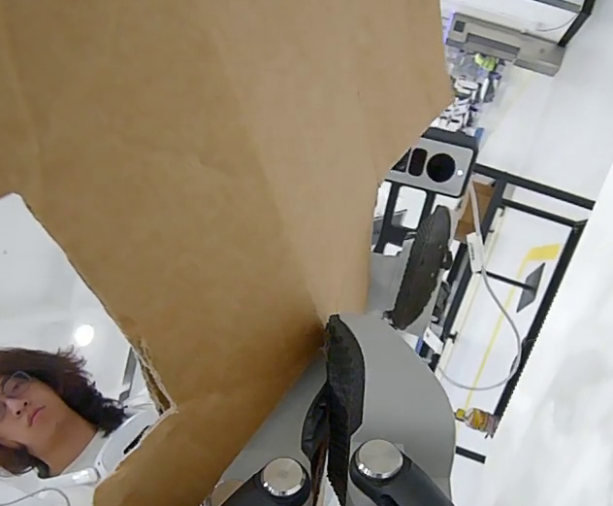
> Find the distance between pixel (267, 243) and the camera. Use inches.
Roughly 4.1 inches from the viewpoint.
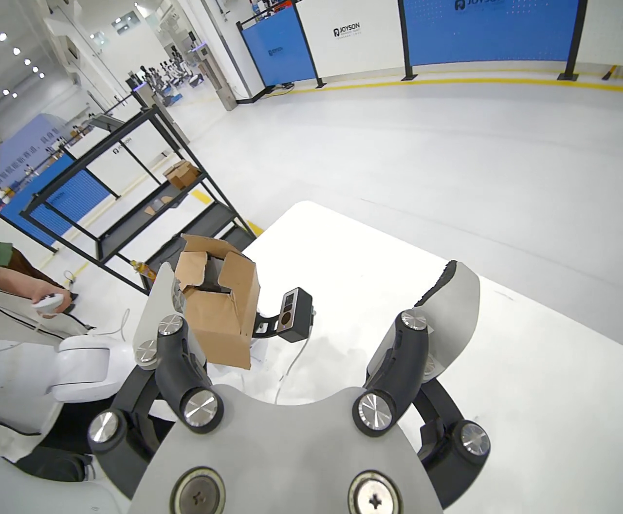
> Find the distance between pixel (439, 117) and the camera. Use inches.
Roughly 76.1 inches from the viewpoint.
